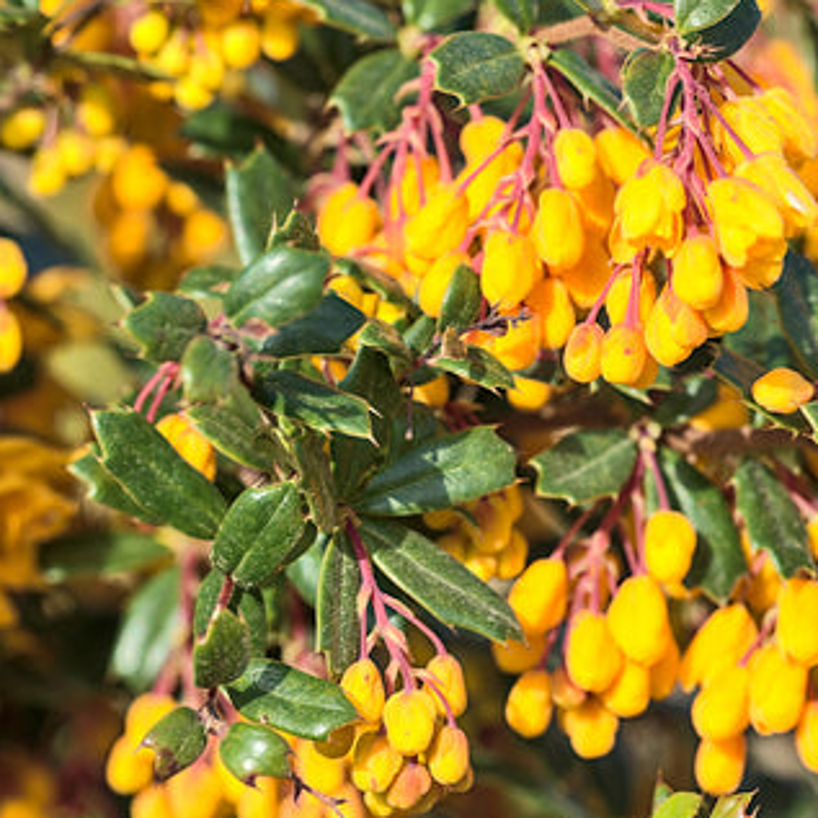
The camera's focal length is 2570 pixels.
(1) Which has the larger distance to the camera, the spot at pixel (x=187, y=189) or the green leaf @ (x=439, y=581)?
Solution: The spot at pixel (x=187, y=189).
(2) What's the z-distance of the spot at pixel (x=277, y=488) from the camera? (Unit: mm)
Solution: I'd say 313 millimetres.
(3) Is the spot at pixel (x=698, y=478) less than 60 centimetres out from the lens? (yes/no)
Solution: yes
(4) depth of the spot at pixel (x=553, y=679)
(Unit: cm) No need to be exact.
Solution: Around 35 centimetres.
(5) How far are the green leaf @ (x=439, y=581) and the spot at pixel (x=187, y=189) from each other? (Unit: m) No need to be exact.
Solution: Looks like 0.13 metres.
